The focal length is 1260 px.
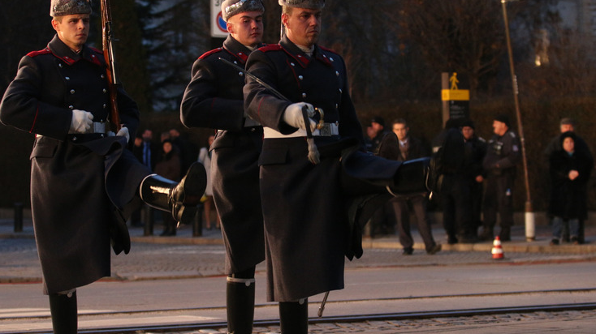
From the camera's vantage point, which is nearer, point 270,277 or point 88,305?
point 270,277

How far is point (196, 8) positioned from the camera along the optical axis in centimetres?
4128

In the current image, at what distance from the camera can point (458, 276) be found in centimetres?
1366

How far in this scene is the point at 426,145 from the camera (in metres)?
22.4

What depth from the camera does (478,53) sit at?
91.9 feet

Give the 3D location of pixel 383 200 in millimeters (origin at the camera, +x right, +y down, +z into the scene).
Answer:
(431, 170, 6360)

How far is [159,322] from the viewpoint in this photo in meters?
9.16

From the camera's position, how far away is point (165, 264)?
16425 mm

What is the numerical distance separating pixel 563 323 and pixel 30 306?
485 centimetres

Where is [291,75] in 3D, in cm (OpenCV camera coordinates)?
(-4, -48, 664)

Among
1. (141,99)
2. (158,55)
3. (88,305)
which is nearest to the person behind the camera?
(88,305)

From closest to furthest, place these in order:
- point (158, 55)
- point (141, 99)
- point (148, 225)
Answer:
point (148, 225), point (141, 99), point (158, 55)

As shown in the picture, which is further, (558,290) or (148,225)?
(148,225)

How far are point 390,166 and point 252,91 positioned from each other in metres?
0.89

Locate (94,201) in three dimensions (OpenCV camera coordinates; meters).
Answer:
(-1.11, 0.19, 6.85)

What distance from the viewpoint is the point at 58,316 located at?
6917 mm

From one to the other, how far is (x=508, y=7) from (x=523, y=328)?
23.0 m

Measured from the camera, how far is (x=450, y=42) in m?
28.3

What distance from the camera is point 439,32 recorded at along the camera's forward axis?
92.7ft

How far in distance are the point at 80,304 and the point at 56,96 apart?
4.38 metres

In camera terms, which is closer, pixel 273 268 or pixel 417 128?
pixel 273 268

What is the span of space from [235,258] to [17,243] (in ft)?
50.4

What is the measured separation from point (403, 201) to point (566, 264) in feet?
8.80
